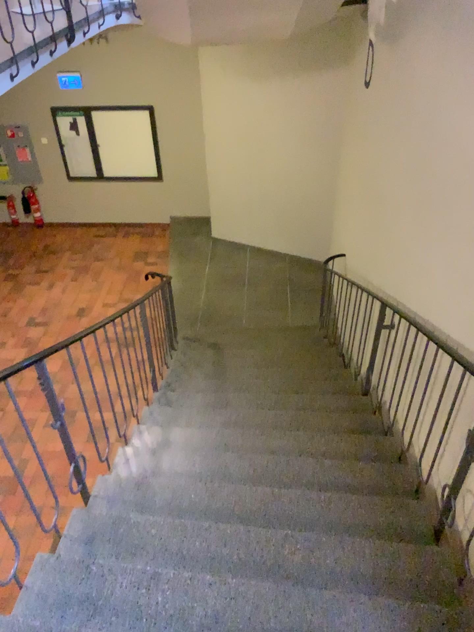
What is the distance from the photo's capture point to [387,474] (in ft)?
9.24

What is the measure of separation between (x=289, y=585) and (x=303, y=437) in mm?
1354

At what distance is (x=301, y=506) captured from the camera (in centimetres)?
250

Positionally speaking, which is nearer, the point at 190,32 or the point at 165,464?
the point at 165,464

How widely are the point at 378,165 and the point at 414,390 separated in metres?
2.05

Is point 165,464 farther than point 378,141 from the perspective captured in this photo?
No

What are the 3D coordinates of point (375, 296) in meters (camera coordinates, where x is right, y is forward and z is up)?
(1.01, 3.82, 0.09)

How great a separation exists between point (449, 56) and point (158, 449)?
2588 millimetres

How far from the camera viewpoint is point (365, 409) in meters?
3.77

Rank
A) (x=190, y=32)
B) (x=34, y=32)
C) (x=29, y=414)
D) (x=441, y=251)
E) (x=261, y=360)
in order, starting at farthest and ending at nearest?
1. (x=261, y=360)
2. (x=190, y=32)
3. (x=34, y=32)
4. (x=441, y=251)
5. (x=29, y=414)

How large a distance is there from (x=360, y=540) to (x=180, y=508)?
81cm

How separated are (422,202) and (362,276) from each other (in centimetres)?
167

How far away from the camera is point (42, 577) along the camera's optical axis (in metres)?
1.92

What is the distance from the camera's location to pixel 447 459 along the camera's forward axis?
2.39 m

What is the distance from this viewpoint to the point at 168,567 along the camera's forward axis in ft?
6.57

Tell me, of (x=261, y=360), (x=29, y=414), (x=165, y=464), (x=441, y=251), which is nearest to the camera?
(x=29, y=414)

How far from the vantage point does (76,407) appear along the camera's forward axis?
2.59m

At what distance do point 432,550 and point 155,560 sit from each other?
1.15m

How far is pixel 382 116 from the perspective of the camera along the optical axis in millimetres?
4023

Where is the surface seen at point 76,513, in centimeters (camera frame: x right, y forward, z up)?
(-70, 230, -89)

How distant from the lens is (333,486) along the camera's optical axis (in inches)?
105

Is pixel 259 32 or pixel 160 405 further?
pixel 259 32

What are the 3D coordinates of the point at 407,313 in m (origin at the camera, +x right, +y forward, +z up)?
(0.99, 3.05, -0.02)
